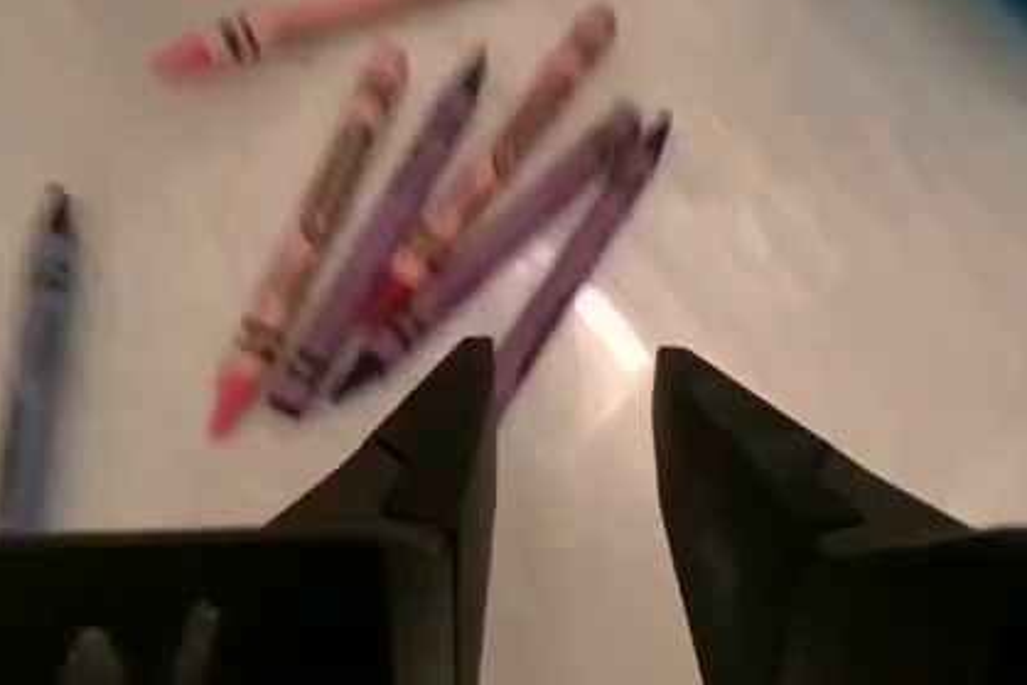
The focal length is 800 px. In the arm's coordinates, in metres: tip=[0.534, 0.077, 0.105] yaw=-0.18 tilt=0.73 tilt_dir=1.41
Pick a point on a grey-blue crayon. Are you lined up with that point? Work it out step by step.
Grey-blue crayon: at (33, 354)
Where the gripper would land if lowered vertically: (554, 448)
Offset right in the image ≈ -0.117 m
Offset up in the image ≈ 0.018 m
Image right, in the arm's axes = (cos(yaw), sin(yaw)) = (cos(-0.18), sin(-0.18)) = (0.984, -0.179)
Image up, in the arm's axes = (-sin(yaw), cos(yaw)) = (0.179, 0.984)
Move = offset right * image right + offset up * image up = -0.117 * (0.984, -0.179) + 0.018 * (0.179, 0.984) = (-0.112, 0.039) m
New position = tip + move = (0.534, 0.077) + (-0.112, 0.039) = (0.422, 0.116) m
Length of the move = sqrt((-0.112)^2 + 0.039^2) = 0.119 m
Lined up (within 0.02 m)? 0.119 >= 0.02, so no
